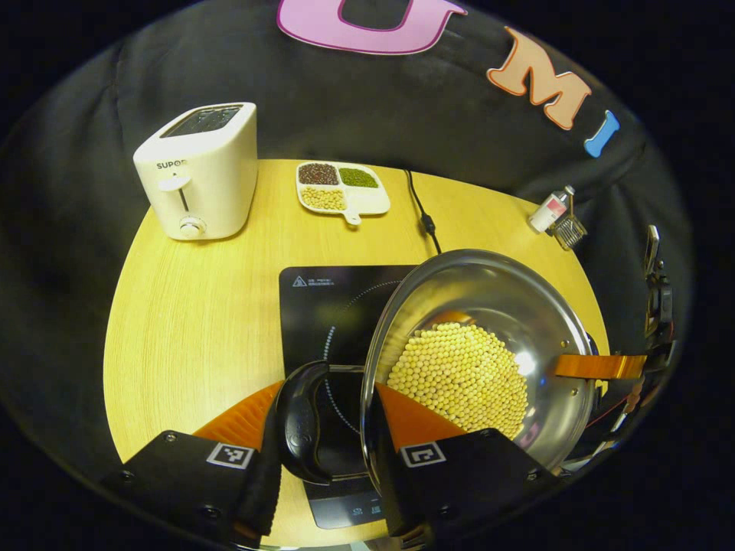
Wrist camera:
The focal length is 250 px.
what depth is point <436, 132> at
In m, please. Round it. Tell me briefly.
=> The depth of point <436, 132> is 0.42 meters.
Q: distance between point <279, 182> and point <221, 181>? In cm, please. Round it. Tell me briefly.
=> Point <221, 181> lies at a distance from point <279, 182> of about 18 centimeters.
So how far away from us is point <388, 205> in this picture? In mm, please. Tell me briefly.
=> The depth of point <388, 205> is 402 millimeters.
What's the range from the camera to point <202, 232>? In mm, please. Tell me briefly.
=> Seen from the camera, point <202, 232> lies at a depth of 255 millimeters.
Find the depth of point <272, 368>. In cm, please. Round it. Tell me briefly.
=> Looking through the camera, point <272, 368> is about 22 centimeters away.
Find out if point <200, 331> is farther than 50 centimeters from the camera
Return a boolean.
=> false
